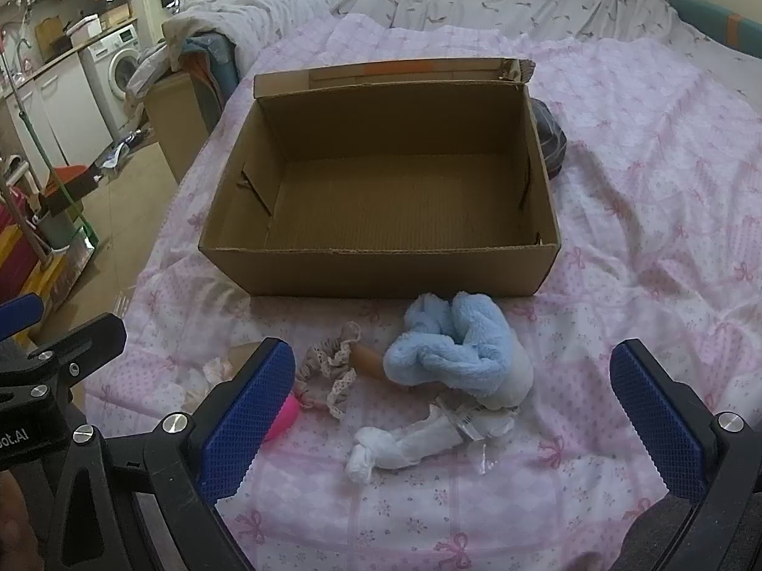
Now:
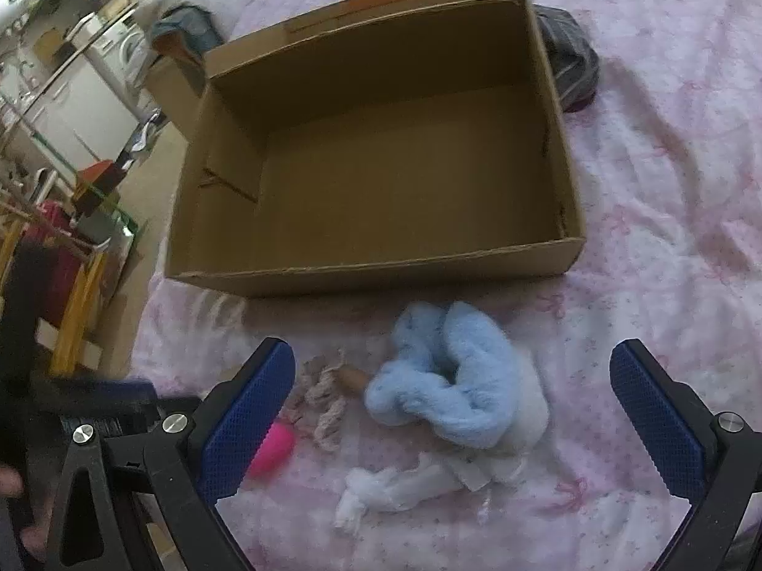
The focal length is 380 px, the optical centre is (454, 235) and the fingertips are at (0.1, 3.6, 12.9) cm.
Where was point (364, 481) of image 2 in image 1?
[377, 435]
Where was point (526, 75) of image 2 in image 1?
[512, 145]
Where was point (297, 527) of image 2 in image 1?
[299, 490]
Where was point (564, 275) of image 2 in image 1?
[533, 296]
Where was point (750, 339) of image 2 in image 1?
[683, 334]
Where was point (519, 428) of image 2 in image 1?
[512, 380]
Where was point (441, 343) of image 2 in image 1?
[449, 320]
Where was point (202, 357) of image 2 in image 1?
[207, 338]
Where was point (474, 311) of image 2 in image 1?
[477, 294]
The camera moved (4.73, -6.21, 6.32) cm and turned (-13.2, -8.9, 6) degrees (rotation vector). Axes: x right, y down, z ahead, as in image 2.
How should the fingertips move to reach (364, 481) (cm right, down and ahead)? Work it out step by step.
In image 1: (377, 435)
Lens distortion: too large to triangulate
Depth ≈ 17.7 cm
Right of the camera ≈ -5.1 cm
Down from the camera ≈ 13.9 cm
Offset = (right, down, depth) − fingertips = (-5.1, 13.9, 17.7) − (0.1, 3.6, 12.9) = (-5.2, 10.3, 4.8) cm
Between the fingers? no
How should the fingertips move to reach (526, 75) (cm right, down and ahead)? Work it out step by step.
In image 1: (512, 145)
Lens distortion: too large to triangulate
Depth ≈ 30.4 cm
Right of the camera ≈ 6.2 cm
Down from the camera ≈ -13.9 cm
Offset = (right, down, depth) − fingertips = (6.2, -13.9, 30.4) − (0.1, 3.6, 12.9) = (6.1, -17.5, 17.5) cm
Between the fingers? no
